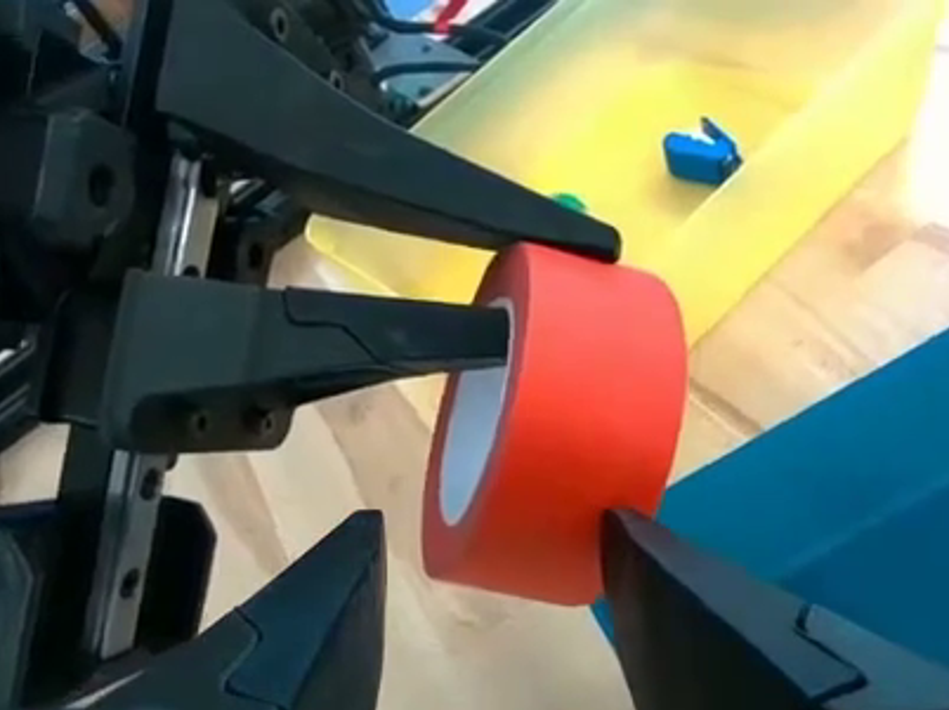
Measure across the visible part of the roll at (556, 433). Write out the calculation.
Physical size: about 5.3 cm
Opposite edges: (516, 596), (599, 262)
Size in pixels = sqrt((599 - 516)^2 + (596 - 262)^2) = 344 px
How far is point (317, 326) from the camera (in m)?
0.13
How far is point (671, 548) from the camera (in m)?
0.10
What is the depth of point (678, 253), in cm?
29.4
